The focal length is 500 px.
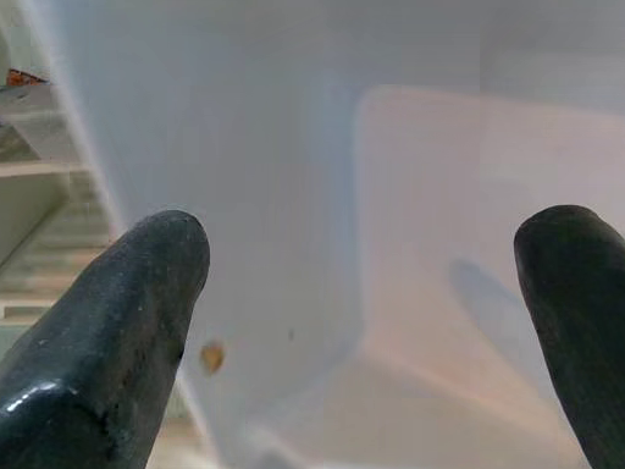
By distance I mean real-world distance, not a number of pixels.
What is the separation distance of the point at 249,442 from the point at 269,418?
14 mm

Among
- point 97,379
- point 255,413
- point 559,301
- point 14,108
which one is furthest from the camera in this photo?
point 14,108

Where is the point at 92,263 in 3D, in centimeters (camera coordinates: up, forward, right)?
(-0.4, 7.6, -3.4)

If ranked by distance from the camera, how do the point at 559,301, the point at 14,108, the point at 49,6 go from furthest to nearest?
the point at 14,108 → the point at 49,6 → the point at 559,301

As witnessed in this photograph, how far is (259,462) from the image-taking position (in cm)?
23.4

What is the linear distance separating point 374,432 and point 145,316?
180 mm

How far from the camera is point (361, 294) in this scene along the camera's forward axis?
23.8 centimetres

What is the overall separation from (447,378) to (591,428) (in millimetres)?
161

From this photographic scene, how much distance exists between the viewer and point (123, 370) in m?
0.06

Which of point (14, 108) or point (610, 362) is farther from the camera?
point (14, 108)

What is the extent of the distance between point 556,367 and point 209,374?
15.3cm

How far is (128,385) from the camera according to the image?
0.210ft

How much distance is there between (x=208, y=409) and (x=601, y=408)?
175 millimetres

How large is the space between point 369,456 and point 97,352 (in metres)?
0.18

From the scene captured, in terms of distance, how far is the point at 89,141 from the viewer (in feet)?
0.48

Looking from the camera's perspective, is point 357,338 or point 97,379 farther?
point 357,338

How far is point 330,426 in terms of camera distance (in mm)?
229

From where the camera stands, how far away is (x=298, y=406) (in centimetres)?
23.8

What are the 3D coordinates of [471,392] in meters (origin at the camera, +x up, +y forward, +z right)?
(-0.071, 0.223, 0.072)

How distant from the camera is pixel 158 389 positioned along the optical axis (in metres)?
0.07

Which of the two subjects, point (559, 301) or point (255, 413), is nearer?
point (559, 301)

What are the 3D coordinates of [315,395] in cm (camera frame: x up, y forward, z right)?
(-7.7, 24.2, 0.2)

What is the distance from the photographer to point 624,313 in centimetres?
6.7
